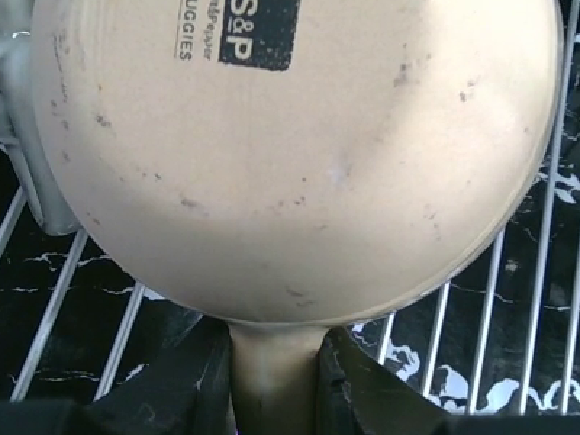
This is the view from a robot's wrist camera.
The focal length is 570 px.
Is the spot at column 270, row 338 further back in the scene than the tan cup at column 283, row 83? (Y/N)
Y

